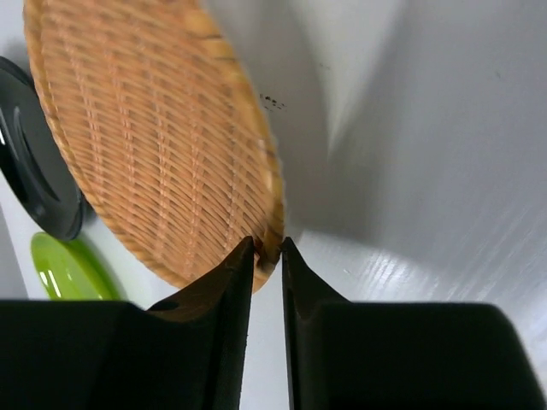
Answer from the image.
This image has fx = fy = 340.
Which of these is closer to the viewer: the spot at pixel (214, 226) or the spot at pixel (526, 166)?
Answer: the spot at pixel (526, 166)
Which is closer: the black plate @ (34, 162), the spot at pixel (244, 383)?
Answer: the spot at pixel (244, 383)
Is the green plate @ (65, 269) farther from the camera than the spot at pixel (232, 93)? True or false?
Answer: true
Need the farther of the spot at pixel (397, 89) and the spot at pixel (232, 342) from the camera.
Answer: the spot at pixel (397, 89)
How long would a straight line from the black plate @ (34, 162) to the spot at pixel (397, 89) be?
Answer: approximately 31.5 centimeters
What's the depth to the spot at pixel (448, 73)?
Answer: approximately 10.1 centimeters
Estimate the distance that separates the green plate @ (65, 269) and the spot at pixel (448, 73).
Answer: approximately 38.3 centimeters
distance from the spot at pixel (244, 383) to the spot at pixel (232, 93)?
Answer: approximately 20.3 centimeters
